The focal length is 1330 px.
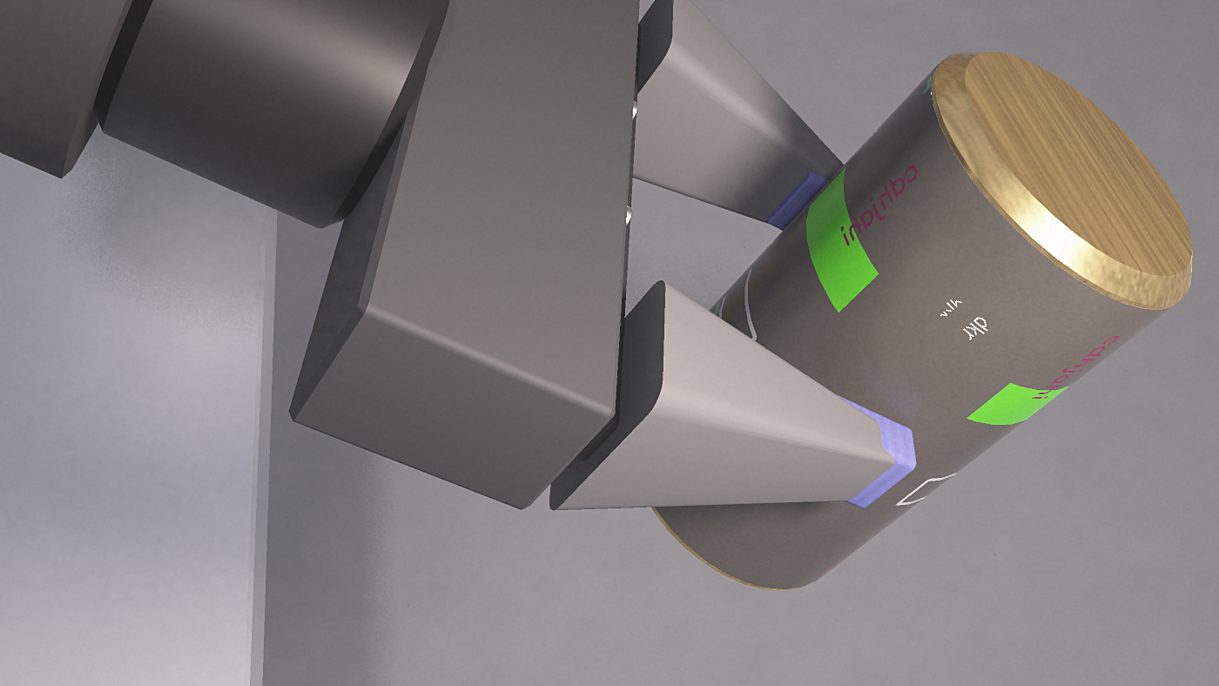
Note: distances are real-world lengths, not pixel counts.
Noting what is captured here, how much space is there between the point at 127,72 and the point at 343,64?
0.117 feet

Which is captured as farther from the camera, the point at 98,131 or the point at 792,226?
the point at 98,131

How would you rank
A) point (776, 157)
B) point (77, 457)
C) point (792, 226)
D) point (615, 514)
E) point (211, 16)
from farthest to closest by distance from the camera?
point (615, 514)
point (77, 457)
point (776, 157)
point (792, 226)
point (211, 16)

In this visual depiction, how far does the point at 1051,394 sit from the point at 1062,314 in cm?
2.9

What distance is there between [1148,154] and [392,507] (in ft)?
3.18

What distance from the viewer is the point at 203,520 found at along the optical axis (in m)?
0.61

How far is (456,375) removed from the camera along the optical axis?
209 millimetres

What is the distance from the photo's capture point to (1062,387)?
0.27m

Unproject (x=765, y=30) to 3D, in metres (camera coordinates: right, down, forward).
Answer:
(0.195, -0.389, 1.652)

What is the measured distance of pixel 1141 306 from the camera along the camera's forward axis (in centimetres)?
24.5

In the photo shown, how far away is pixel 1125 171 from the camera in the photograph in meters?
0.27

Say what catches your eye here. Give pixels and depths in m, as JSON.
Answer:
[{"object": "can", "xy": [949, 291], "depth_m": 0.249}]

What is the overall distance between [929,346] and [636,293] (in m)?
1.20

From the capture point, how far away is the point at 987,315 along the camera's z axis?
248 mm

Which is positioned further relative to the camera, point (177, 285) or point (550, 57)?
point (177, 285)

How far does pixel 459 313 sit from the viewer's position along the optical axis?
0.685 ft

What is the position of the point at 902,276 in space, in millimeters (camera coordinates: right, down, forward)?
(56, -13, 254)

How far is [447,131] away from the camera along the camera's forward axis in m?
0.23
